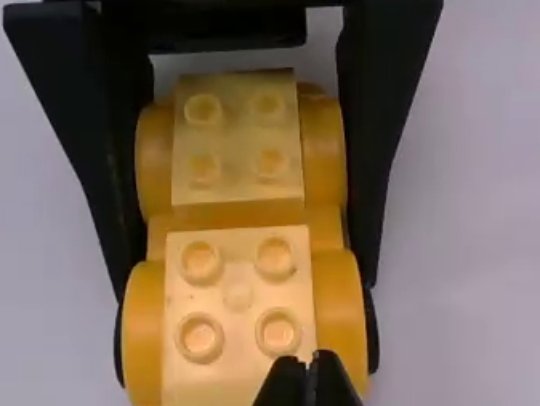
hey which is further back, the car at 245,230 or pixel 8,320 pixel 8,320
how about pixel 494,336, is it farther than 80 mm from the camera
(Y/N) Y
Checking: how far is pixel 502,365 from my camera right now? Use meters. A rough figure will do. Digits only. 0.17
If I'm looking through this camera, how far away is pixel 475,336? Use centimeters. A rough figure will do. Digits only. 17
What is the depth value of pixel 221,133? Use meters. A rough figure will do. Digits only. 0.16
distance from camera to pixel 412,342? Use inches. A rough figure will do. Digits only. 7
